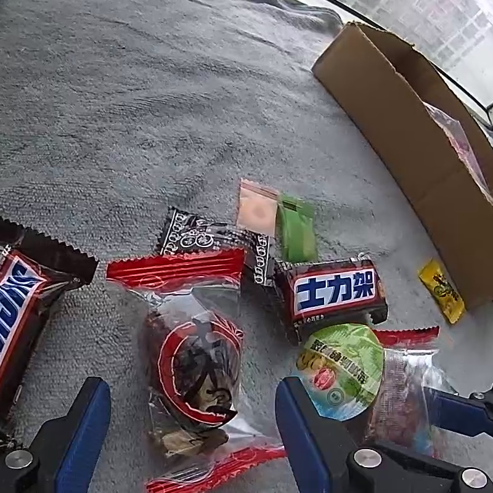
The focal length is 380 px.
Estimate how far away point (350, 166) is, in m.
0.245
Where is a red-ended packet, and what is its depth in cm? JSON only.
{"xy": [191, 338], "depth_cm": 11.7}
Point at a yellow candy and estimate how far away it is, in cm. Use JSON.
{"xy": [448, 299], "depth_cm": 22.8}
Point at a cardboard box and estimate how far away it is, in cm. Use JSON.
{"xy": [489, 249], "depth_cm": 21.6}
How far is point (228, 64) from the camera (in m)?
0.232
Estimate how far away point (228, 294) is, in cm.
13.8
